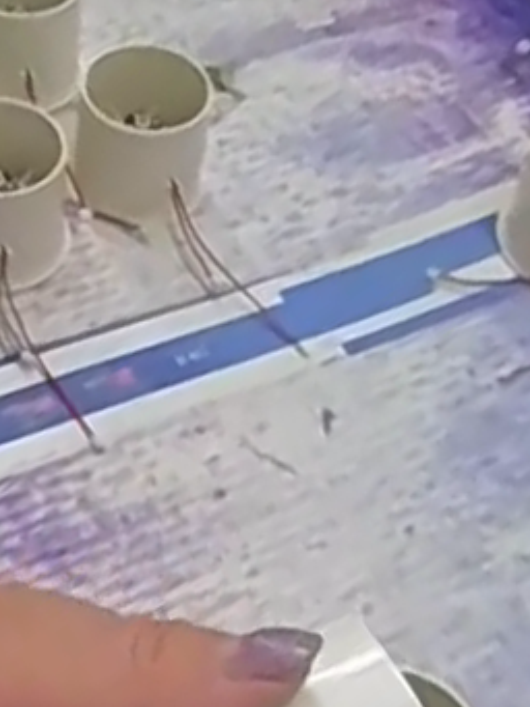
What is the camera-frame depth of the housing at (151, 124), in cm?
52.1
